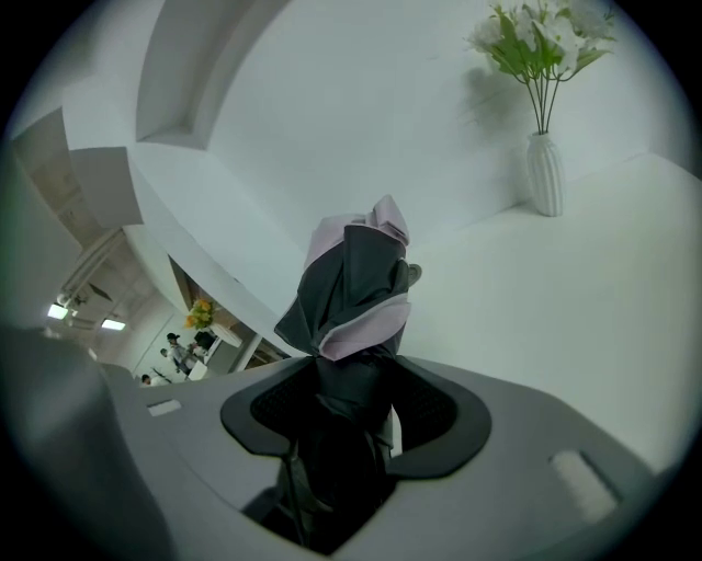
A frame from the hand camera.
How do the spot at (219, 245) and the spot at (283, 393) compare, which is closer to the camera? the spot at (283, 393)
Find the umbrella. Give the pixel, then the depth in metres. (352, 286), 0.099 meters
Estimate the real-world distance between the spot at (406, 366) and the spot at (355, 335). ~0.037 meters
